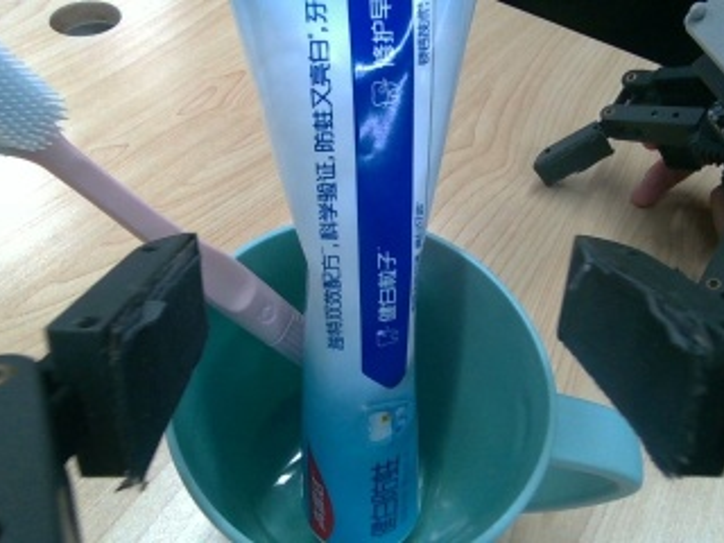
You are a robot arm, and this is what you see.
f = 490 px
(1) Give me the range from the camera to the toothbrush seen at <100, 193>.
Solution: ~91 mm
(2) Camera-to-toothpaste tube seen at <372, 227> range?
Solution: ~96 mm
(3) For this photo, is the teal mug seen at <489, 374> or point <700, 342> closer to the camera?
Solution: point <700, 342>
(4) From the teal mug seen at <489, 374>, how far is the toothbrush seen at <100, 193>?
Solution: ~110 mm
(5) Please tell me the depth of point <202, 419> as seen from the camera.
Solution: ~130 mm
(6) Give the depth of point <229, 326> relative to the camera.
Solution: ~139 mm
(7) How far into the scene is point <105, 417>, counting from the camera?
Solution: ~66 mm
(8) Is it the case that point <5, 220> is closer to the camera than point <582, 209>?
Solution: yes
